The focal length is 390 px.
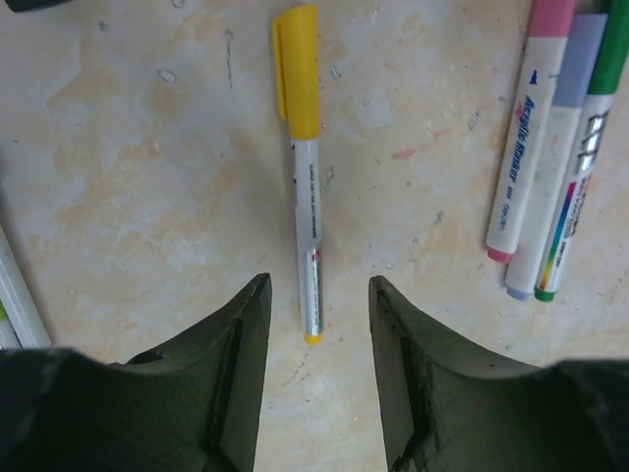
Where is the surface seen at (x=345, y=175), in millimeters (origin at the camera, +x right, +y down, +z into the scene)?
(10, -25, 156)

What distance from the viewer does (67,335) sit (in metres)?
0.18

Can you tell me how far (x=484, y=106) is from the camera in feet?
0.49

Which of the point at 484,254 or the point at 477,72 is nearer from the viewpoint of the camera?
the point at 477,72

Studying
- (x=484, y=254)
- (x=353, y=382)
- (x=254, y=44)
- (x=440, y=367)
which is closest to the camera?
(x=440, y=367)

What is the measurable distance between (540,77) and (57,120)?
6.78 inches

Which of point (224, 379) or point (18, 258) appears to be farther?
point (18, 258)

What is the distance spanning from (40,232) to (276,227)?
3.70 inches

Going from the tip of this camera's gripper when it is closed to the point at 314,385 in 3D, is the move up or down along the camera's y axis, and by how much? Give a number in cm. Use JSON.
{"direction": "down", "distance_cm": 6.4}

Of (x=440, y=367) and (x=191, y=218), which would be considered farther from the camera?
(x=191, y=218)

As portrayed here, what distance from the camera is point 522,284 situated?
0.18 m

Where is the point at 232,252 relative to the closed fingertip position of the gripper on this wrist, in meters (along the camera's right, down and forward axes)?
(-0.039, -0.012, 0.017)

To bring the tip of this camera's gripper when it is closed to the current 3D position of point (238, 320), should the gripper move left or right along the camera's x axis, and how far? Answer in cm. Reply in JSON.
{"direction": "left", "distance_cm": 2.2}

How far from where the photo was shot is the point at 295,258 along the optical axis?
172mm

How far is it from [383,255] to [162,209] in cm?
9.7

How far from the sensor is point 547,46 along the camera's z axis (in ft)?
0.43

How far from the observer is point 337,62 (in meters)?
0.14

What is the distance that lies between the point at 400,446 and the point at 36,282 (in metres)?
0.16

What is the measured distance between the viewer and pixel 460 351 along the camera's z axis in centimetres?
7.8

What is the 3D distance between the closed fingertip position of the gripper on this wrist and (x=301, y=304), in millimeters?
33

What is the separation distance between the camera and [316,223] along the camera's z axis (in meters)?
0.15

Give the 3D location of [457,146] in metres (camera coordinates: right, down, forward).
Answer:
(0.056, -0.037, 0.156)

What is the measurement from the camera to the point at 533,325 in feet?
0.69

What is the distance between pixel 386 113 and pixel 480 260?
87 millimetres

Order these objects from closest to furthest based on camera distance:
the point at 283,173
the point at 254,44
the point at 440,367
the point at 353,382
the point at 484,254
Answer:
the point at 440,367 < the point at 254,44 < the point at 283,173 < the point at 484,254 < the point at 353,382

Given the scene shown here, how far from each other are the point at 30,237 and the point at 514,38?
20.1 cm

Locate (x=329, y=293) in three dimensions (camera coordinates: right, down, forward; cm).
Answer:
(0.5, 2.7, 18.4)
